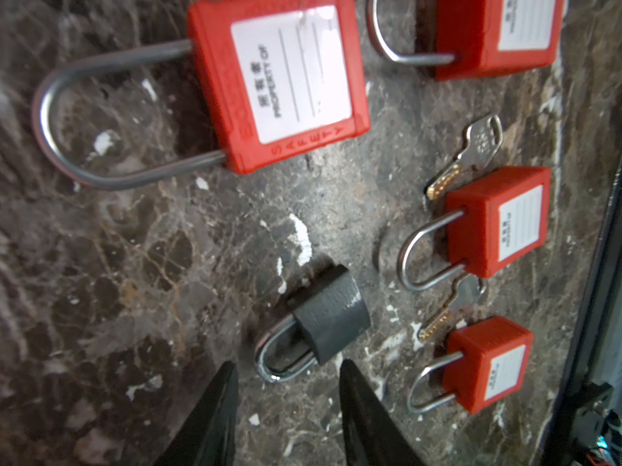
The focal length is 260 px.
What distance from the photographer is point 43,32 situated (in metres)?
0.058

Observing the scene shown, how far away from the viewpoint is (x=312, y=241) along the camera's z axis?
109 mm

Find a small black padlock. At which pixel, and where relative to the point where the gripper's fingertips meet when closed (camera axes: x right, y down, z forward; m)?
(329, 315), offset (0.017, -0.018, 0.011)

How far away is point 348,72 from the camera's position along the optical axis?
7.7 cm

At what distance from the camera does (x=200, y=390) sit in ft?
0.337

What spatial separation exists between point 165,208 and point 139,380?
0.060 metres

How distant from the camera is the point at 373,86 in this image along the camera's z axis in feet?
0.341

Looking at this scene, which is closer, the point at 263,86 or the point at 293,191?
the point at 263,86

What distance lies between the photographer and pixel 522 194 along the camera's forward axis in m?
0.130

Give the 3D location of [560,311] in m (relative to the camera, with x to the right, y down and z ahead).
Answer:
(0.193, 0.057, 0.226)

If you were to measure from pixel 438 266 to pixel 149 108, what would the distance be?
0.148 m

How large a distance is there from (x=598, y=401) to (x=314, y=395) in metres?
0.337

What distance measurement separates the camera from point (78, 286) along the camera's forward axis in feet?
0.246

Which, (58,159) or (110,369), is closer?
(58,159)

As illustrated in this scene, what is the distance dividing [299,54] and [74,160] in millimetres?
69

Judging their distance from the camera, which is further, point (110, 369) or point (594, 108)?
point (594, 108)

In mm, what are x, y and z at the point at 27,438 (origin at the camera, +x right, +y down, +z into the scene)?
(-93, 63, 79)

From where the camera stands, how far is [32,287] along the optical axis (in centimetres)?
7.0
